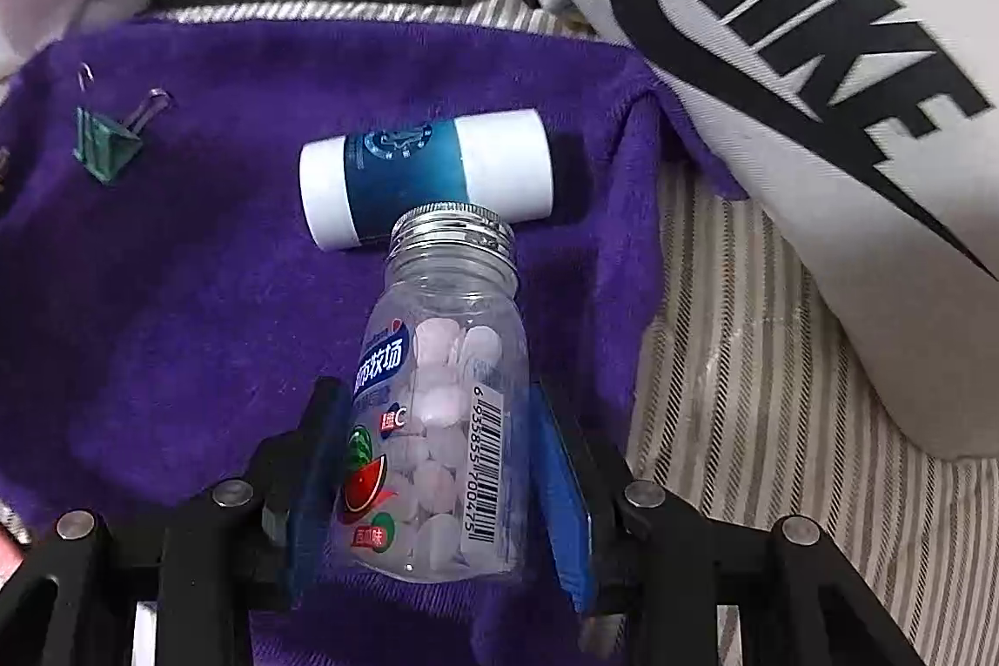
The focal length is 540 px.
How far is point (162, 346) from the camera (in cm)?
17.2
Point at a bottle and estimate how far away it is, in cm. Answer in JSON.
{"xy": [435, 490], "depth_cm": 8.6}
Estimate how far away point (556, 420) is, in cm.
9.6
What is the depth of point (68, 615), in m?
0.045
